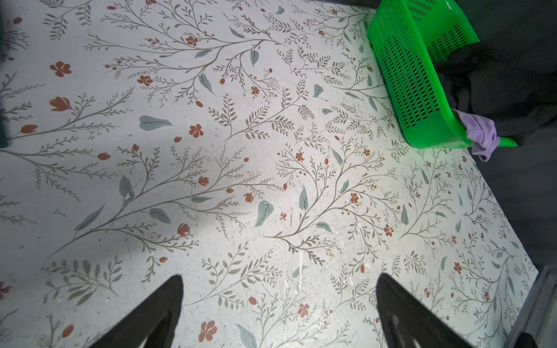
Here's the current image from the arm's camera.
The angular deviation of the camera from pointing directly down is 29 degrees.
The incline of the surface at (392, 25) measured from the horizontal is 74 degrees.
